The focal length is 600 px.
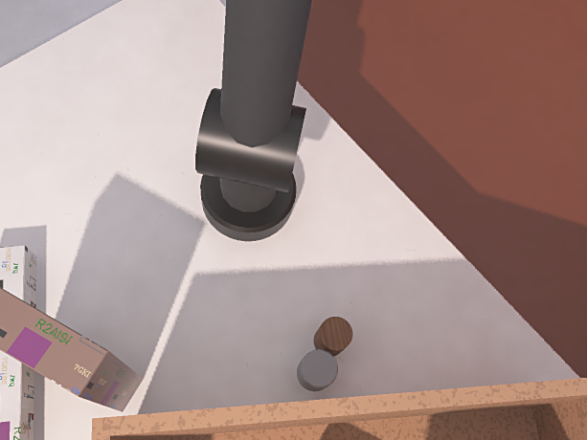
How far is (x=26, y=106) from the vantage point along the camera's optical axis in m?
0.66

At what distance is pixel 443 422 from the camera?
580 millimetres

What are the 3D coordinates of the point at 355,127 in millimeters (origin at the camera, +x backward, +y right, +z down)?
(-1050, 109, -162)

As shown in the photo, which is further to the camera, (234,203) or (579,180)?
(579,180)

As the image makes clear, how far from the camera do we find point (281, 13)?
383 mm

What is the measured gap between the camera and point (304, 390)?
1.906ft

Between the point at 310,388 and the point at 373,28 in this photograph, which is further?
the point at 373,28

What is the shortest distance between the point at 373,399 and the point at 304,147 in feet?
1.10

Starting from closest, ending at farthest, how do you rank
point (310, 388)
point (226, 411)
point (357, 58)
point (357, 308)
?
1. point (226, 411)
2. point (310, 388)
3. point (357, 308)
4. point (357, 58)

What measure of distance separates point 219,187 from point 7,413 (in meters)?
0.28

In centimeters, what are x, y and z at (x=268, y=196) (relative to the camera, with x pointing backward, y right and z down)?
(-58.4, -2.4, -2.3)

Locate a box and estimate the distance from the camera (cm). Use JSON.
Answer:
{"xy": [58, 352], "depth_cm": 40.5}

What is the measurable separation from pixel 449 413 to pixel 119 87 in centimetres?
49.9

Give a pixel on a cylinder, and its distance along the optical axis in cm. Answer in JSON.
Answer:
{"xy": [317, 370], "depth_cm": 55.3}

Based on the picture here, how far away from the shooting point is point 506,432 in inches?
22.92

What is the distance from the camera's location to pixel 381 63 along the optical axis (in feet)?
2.87

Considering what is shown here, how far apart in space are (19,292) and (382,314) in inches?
13.84

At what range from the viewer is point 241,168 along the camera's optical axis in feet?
1.64

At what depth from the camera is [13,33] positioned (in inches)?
62.72
